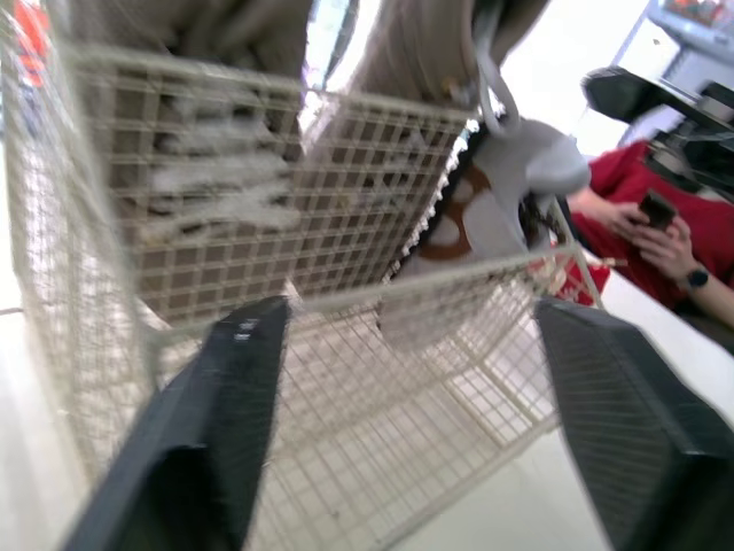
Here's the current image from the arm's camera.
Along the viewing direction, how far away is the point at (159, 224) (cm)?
Around 18.1 cm

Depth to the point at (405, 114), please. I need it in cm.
Around 21.6 cm

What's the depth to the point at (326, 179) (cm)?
Around 22.5 cm

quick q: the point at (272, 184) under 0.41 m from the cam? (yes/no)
Yes

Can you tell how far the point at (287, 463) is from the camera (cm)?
Around 24.8 cm

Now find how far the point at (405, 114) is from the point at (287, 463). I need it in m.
Around 0.194 m

